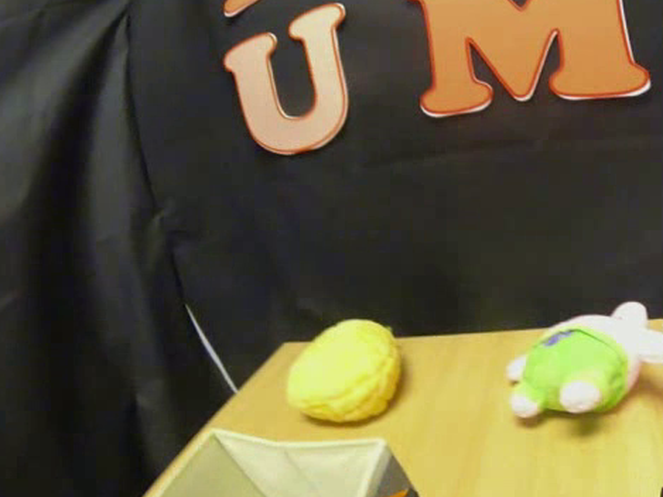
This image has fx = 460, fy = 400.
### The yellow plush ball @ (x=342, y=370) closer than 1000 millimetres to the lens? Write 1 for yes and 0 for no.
1

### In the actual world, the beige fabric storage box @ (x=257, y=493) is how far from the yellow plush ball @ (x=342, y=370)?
Approx. 220 millimetres.

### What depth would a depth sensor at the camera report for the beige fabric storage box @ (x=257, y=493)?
Approx. 406 millimetres.

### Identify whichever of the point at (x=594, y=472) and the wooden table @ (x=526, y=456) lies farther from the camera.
The wooden table @ (x=526, y=456).

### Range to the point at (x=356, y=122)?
Approx. 804 millimetres.

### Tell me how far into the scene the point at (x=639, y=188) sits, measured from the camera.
Approx. 586 millimetres.

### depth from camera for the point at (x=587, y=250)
Approx. 661 millimetres.

